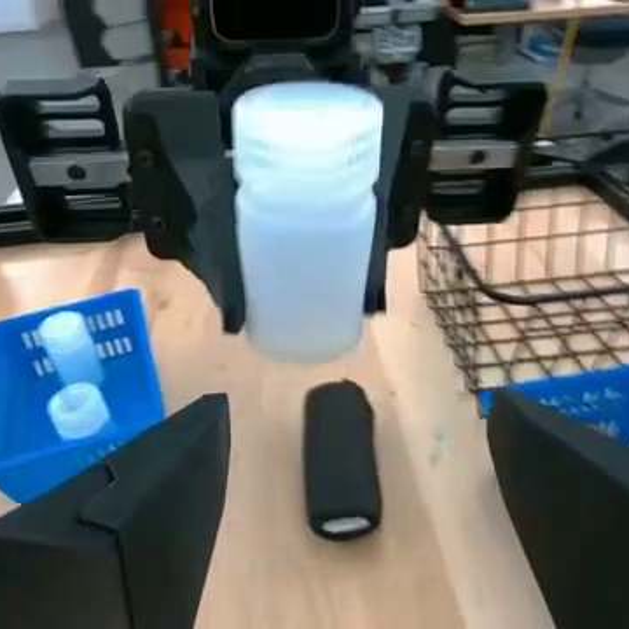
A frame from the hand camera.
If the gripper always grabs whichever remaining object is closest to the camera, would it grab the bottle at (304, 208) later than the black block at (338, 456)?
[A] no
[B] yes
[A]
If you ran a tape measure from the lens to each object, which of the black block at (338, 456) or the bottle at (304, 208) would give the smaller reading?
[A] the bottle
[B] the black block
[A]
If you crop this photo a little at a time from the bottom edge, which of the bottle at (304, 208) or the black block at (338, 456) gets cut off first?
[A] the bottle
[B] the black block
[B]
If the image were displayed upside down on a monitor, which of the black block at (338, 456) or the bottle at (304, 208) would a viewer see further down the screen?
[A] the black block
[B] the bottle
[B]
